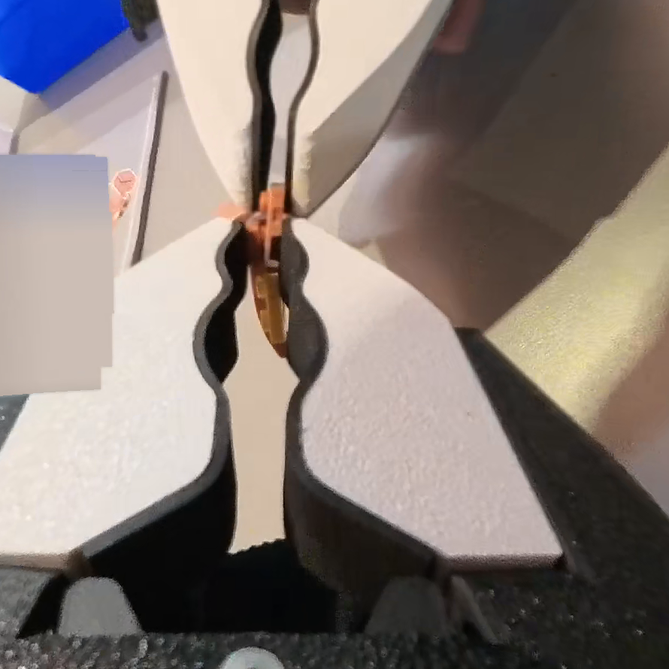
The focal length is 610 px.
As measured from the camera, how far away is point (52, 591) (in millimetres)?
60

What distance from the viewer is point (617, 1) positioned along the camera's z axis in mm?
183

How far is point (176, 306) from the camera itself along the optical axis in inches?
3.77

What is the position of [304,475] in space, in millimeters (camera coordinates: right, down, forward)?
(-4, 16, 73)

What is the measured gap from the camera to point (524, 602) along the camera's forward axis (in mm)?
65

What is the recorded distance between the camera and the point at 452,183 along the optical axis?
0.631 ft

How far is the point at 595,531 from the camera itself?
0.235 feet

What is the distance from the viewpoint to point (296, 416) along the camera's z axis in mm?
80

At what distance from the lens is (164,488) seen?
2.73 inches

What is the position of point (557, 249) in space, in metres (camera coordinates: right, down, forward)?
(0.058, -0.024, 0.169)

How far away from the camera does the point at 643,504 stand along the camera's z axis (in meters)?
0.08
